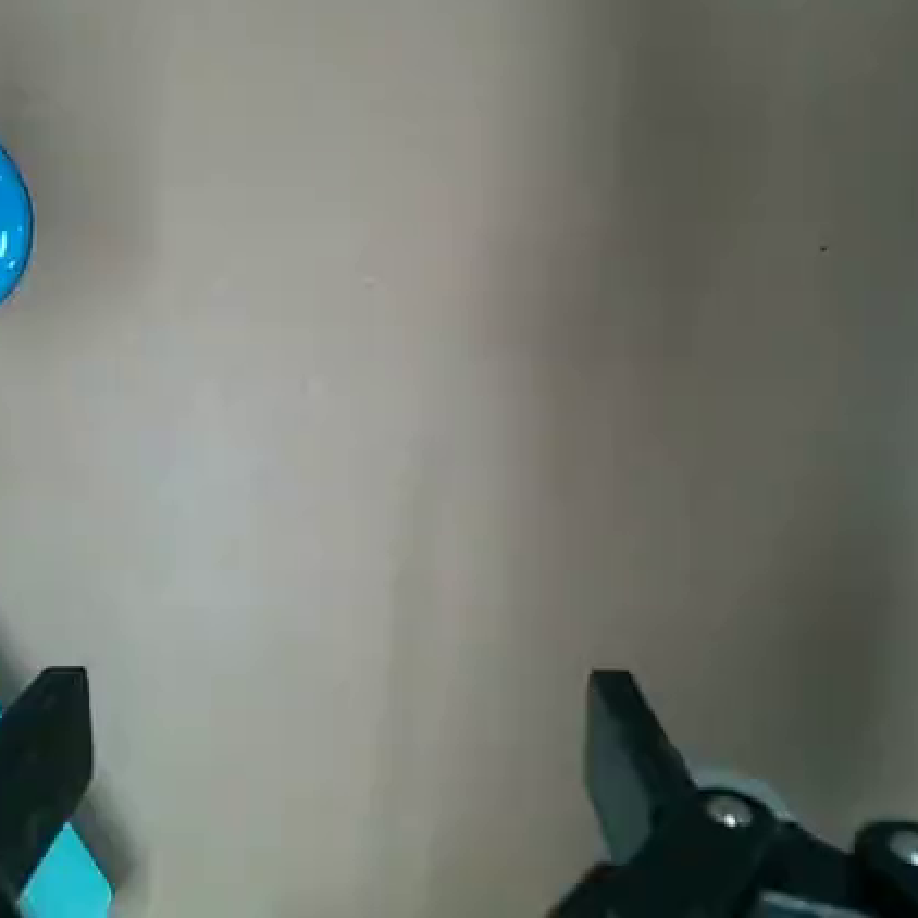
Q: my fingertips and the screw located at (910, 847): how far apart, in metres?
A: 0.093 metres in a straight line.
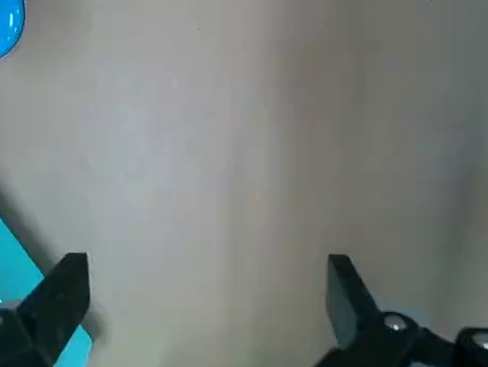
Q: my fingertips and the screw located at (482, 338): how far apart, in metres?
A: 0.092 metres in a straight line.
